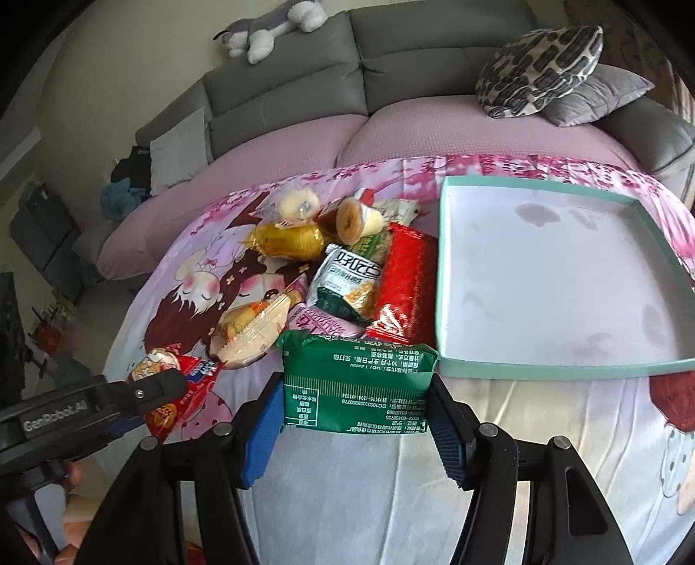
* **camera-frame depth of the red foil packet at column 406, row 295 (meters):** 0.20
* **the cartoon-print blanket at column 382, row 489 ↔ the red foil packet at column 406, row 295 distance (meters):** 0.14
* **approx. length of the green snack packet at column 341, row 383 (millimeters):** 59
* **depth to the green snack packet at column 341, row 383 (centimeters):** 10
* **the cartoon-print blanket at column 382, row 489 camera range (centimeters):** 14
